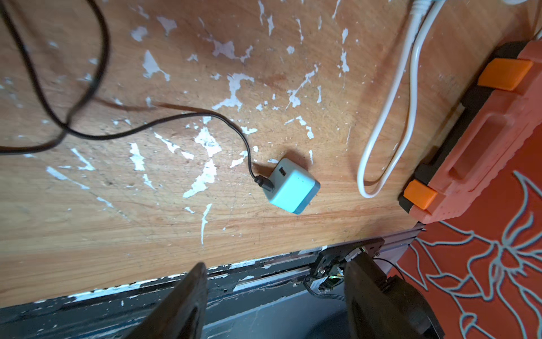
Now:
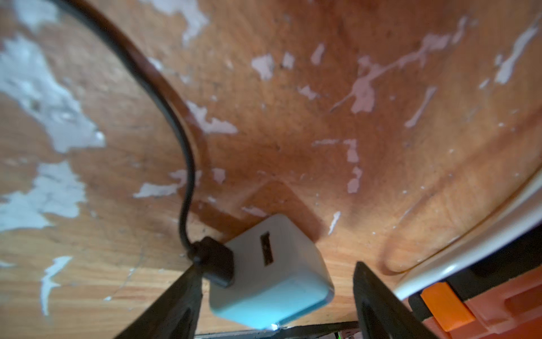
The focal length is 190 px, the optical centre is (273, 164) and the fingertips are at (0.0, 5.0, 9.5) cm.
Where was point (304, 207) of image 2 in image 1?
[293, 152]
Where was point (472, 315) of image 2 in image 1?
[434, 191]
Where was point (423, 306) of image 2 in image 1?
[407, 201]
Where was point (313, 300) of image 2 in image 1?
[309, 187]
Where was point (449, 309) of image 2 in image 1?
[421, 195]
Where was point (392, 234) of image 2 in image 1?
[349, 154]
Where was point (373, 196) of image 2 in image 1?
[323, 136]
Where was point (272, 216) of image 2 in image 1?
[281, 160]
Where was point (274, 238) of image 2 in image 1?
[284, 166]
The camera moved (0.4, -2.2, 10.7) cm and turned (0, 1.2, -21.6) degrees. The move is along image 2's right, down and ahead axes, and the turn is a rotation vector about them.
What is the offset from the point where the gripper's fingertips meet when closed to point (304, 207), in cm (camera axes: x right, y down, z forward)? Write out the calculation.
Match in image 1: (293, 152)
Lens distortion: small, but non-square pixels can throw off triangulation
Estimated depth ~ 8.7 cm
Right of the camera = (x - centre x) * depth / focal length = (304 - 273) * 8.7 / 190 = 1.4 cm
Down from the camera = (y - centre y) * depth / focal length = (207 - 164) * 8.7 / 190 = 2.0 cm
Offset = (right, down, depth) - fingertips = (1.4, 2.0, 8.7) - (0.0, 5.0, 9.5) = (1.4, -3.0, -0.8) cm
Is that point where the fingertips would close? no
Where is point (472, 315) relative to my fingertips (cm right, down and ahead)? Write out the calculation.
Match in image 1: (434, 191)
Lens distortion: small, but non-square pixels can throw off triangulation
Estimated depth ~ 20.7 cm
Right of the camera ~ 21.7 cm
Down from the camera ~ 15.6 cm
Offset = (right, down, depth) - fingertips = (21.7, 15.6, 20.7) - (0.0, 5.0, 9.5) = (21.7, 10.6, 11.2) cm
Is that point where the fingertips would close? no
